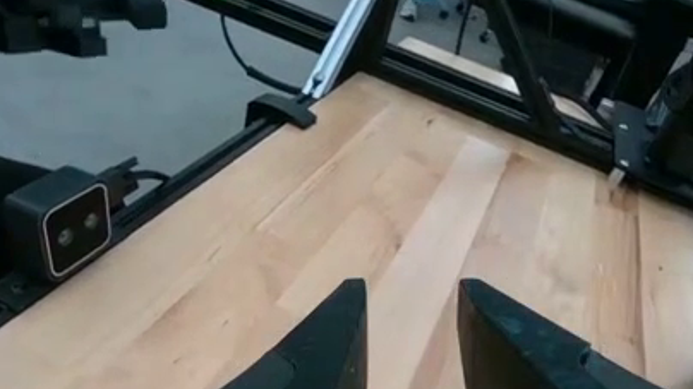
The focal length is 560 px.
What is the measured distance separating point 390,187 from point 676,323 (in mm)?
244

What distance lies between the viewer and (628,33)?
0.93 m

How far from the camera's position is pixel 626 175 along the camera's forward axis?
0.56 m

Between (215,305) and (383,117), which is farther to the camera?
(383,117)

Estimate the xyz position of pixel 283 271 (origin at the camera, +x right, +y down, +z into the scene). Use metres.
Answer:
(-0.040, 0.049, 0.356)

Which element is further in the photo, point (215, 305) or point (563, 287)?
point (563, 287)

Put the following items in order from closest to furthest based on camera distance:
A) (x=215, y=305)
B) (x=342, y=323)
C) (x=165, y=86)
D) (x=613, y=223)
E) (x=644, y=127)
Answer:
(x=342, y=323)
(x=215, y=305)
(x=613, y=223)
(x=644, y=127)
(x=165, y=86)

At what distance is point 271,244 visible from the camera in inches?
14.75

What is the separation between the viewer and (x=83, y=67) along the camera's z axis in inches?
81.29

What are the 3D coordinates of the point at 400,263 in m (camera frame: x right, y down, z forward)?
(0.038, 0.048, 0.389)

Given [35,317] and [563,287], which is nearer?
[35,317]

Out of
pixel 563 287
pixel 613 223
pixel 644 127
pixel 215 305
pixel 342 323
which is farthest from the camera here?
pixel 644 127

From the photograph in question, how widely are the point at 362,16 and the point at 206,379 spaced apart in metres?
0.43

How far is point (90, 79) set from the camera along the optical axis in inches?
79.03

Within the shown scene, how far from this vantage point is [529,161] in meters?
0.56

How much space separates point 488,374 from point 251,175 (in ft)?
1.19

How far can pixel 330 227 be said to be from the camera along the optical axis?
0.40 m

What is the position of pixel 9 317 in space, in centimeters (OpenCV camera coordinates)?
(-17.0, 6.2, 28.3)

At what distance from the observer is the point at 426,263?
39.6cm

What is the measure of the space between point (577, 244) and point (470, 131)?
0.18 m

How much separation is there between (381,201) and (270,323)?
6.33 inches

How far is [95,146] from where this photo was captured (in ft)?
5.56

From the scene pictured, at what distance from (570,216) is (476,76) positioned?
0.822ft
